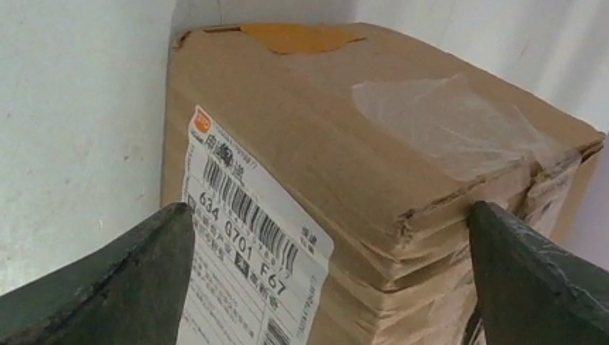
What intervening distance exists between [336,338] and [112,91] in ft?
0.369

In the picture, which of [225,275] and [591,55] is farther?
[591,55]

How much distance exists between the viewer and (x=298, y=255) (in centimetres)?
15.8

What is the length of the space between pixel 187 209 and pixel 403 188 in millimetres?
51

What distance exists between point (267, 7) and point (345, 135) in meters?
0.097

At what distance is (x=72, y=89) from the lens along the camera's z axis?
0.194m

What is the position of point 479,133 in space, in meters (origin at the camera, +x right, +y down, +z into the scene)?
(0.050, -0.011, 0.171)

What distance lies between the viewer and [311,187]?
151mm

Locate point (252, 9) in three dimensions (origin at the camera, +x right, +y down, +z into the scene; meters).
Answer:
(-0.019, -0.062, 0.228)

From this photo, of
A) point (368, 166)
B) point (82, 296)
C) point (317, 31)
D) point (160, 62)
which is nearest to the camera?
point (82, 296)

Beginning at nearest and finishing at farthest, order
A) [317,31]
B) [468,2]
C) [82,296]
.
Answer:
[82,296] → [317,31] → [468,2]

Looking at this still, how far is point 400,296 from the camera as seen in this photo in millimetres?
139

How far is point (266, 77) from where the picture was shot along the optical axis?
0.591 ft

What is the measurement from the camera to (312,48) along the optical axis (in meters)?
0.214

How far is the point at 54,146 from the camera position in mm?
199

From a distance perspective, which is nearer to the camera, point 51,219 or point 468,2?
point 51,219

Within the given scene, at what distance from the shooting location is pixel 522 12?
381mm

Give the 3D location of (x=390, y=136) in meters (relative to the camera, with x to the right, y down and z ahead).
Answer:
(0.023, -0.010, 0.157)

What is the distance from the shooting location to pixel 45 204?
20.8 centimetres

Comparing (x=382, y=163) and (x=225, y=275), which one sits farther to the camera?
(x=225, y=275)

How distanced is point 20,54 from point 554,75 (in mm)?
410

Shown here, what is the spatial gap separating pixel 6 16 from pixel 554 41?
0.387m

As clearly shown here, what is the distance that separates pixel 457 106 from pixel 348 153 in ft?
0.177
